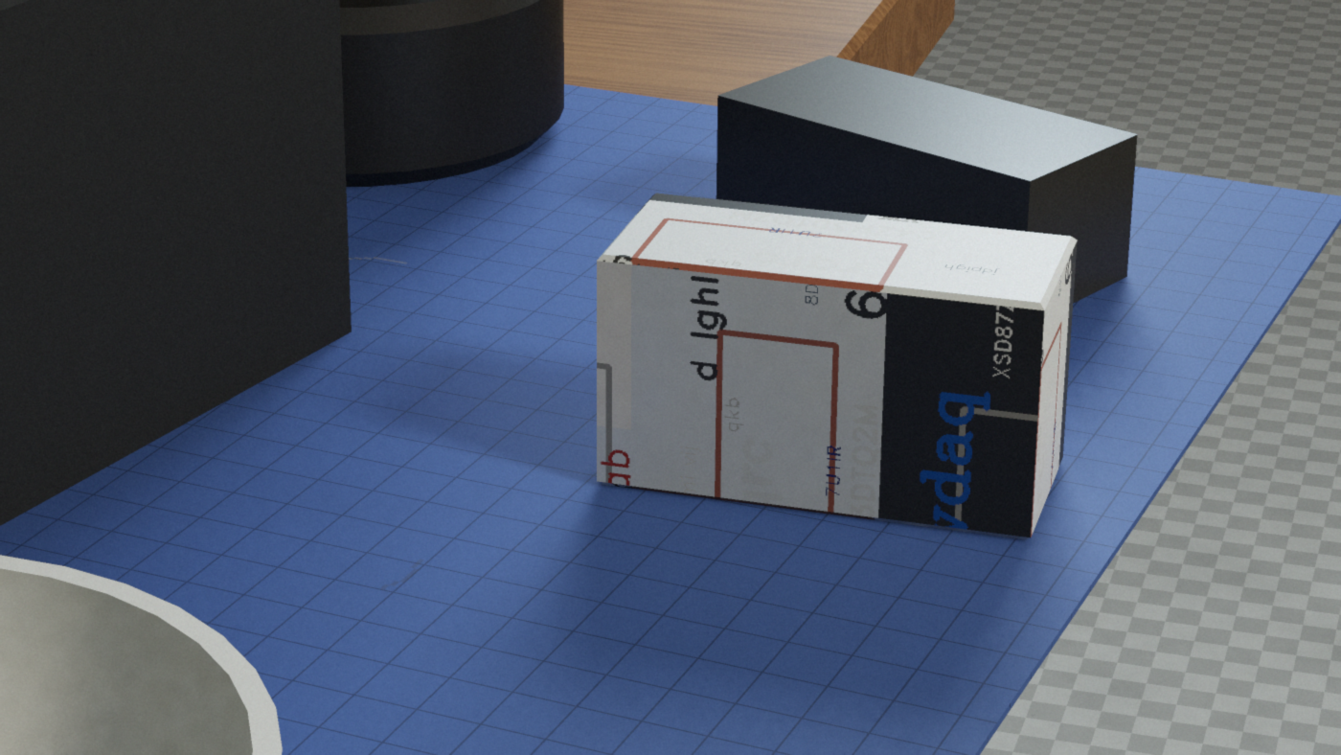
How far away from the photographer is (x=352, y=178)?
0.571 metres

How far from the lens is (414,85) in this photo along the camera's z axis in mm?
565

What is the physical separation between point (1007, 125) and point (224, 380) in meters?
0.144

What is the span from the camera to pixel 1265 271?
1.763 ft

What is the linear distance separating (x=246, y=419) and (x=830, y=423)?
0.097m

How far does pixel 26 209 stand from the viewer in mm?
431

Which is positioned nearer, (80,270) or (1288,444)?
(80,270)

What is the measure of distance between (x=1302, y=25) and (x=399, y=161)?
2.824 m

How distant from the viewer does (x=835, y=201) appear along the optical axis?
53.1 centimetres

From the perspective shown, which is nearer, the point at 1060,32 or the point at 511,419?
the point at 511,419

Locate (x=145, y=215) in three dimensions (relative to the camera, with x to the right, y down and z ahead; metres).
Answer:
(-0.079, -0.024, 0.454)

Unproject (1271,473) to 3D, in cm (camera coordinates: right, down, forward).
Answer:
(44.0, 7.1, 222.8)

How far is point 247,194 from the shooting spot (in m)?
0.475

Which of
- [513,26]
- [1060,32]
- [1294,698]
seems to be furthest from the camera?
[1060,32]

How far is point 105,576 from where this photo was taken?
42.6cm

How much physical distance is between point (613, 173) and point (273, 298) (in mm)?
112

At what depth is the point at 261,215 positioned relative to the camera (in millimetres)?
480
